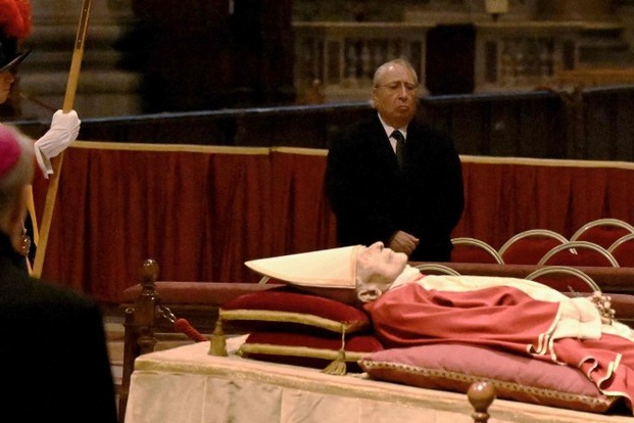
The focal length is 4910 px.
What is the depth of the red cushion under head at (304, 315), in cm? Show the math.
Opposite edges: (220, 310), (369, 319)
True size ≈ 37.8 cm
Size in the image = √((369 − 220)² + (319 − 310)²) = 149 px
Depth = focal length × true size ÷ size in the image = 4910 × 37.8 ÷ 149 = 1245.6 cm
